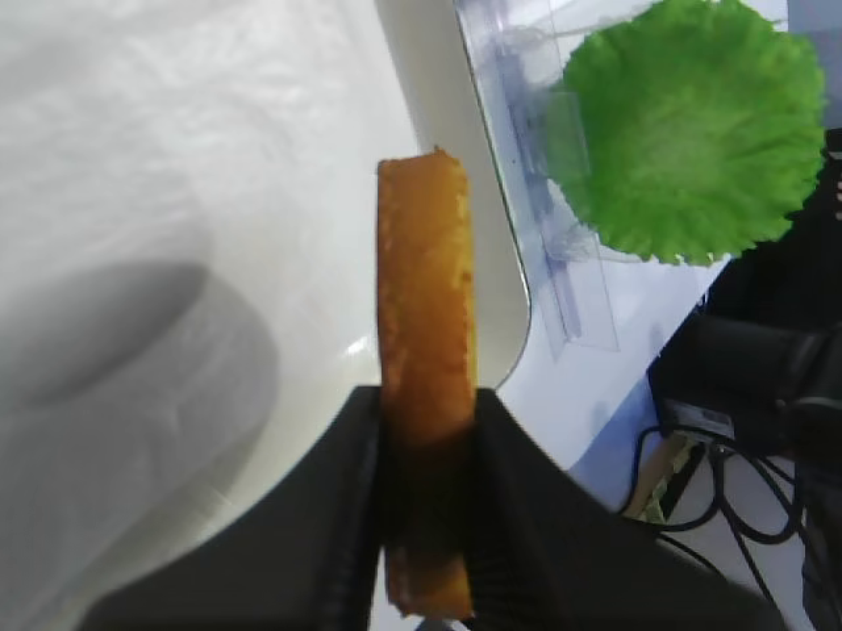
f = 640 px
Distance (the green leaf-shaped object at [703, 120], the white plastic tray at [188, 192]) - 21.2 cm
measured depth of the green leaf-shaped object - 27.7 cm
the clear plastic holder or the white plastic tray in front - The white plastic tray
